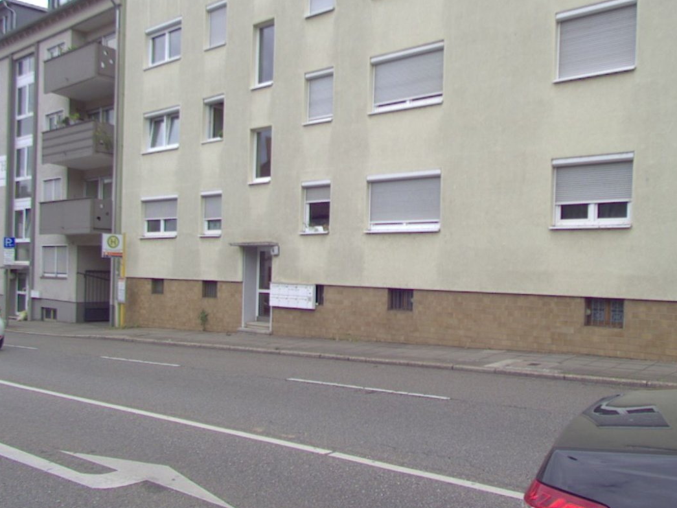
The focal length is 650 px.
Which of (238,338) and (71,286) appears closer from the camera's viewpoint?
(238,338)

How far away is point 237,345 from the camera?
55.9ft

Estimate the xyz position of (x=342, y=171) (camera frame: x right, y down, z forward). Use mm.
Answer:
(124, -2076, 16813)

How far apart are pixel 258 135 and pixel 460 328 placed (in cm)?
898

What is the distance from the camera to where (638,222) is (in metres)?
11.8

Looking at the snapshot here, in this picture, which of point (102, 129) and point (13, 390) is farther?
point (102, 129)

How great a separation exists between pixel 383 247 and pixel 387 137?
2.65 m

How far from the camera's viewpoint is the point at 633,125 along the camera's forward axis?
39.1 ft

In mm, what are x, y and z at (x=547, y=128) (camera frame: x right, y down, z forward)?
(4281, -2494, 13081)

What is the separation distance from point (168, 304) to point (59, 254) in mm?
8238

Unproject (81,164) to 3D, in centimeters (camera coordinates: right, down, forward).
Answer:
(-1000, -336, 2594)

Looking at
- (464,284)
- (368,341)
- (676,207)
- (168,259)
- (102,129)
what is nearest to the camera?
(676,207)

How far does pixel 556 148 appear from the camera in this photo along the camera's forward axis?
12.9 metres

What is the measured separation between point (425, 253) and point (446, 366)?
3.67 metres

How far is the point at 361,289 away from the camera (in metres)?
16.3

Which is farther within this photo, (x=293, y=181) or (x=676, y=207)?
(x=293, y=181)

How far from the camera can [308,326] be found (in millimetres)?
17454

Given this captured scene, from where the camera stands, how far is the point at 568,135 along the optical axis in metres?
12.8

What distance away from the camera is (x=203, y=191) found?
68.1 feet

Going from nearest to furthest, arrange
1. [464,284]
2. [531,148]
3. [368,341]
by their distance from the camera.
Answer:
[531,148] < [464,284] < [368,341]

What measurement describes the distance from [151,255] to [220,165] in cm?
454

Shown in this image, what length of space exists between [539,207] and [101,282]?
65.0ft

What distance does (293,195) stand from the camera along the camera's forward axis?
18.0 m
